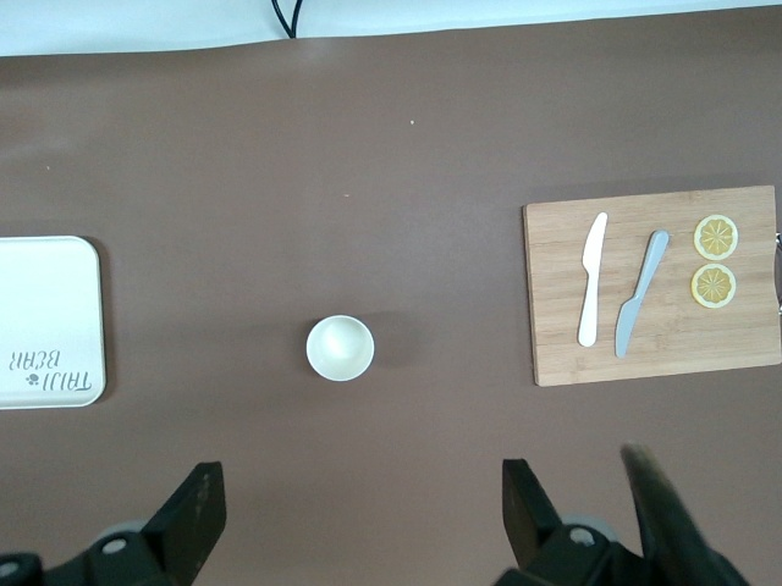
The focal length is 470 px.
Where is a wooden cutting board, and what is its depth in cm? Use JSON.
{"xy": [653, 287], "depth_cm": 60.9}
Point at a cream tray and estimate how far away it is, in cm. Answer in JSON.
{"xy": [48, 293], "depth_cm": 60.3}
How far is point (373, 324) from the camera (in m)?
0.620
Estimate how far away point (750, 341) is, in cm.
62.1
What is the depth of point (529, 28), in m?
0.605
